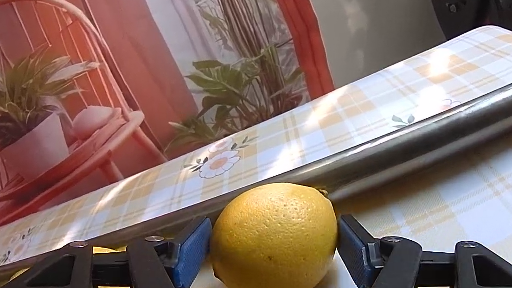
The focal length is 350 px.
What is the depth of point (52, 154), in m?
0.550
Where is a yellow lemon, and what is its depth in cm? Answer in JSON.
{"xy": [276, 244], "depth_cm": 11.4}
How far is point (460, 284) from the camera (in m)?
0.066
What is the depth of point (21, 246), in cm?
30.8
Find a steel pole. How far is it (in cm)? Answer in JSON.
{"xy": [429, 142], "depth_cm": 17.9}
